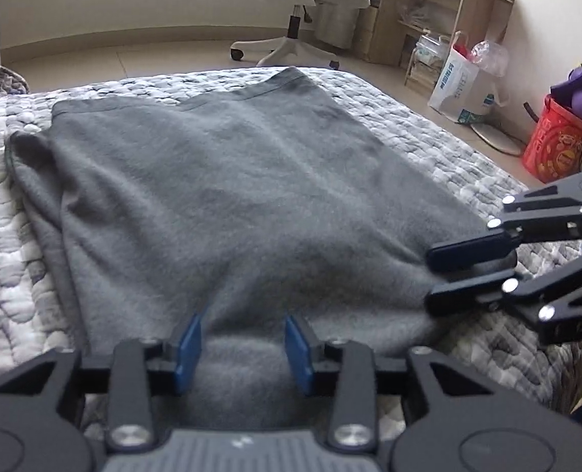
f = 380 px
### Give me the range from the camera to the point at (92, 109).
25.9 cm

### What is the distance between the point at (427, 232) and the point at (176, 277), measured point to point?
16.6 cm

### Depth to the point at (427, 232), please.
24.9 cm

